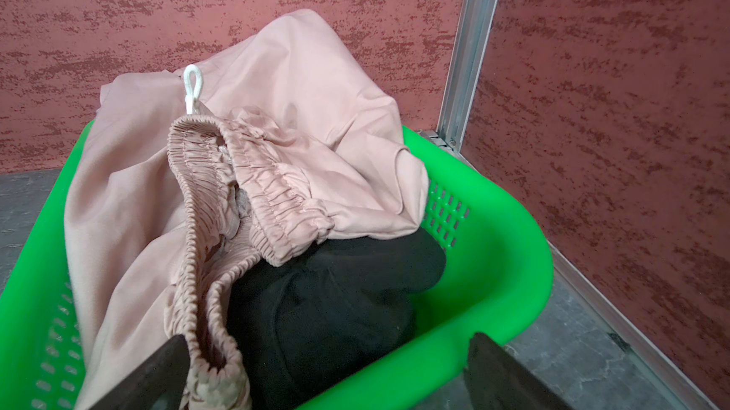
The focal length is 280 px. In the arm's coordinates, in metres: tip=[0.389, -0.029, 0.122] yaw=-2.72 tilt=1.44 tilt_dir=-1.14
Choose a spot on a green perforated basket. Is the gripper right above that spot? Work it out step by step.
Green perforated basket: at (15, 397)
Going straight down, the gripper lands at: (324, 389)
Offset right in the image ≈ -0.123 m
Offset up in the image ≈ 0.002 m
Image right, in the arm's axes = (cos(yaw), sin(yaw)) = (cos(-2.72), sin(-2.72)) = (-0.912, -0.409)
Image up, in the arm's axes = (-sin(yaw), cos(yaw)) = (0.409, -0.912)
Move = offset right × image right + offset up × image up = -0.123 × (-0.912, -0.409) + 0.002 × (0.409, -0.912) = (0.113, 0.048) m
New position = tip + move = (0.389, -0.029) + (0.113, 0.048) = (0.502, 0.019) m
Length of the move = √(0.113² + 0.048²) = 0.123 m
Lined up (within 0.02 m)? 0.123 ≥ 0.02, so no
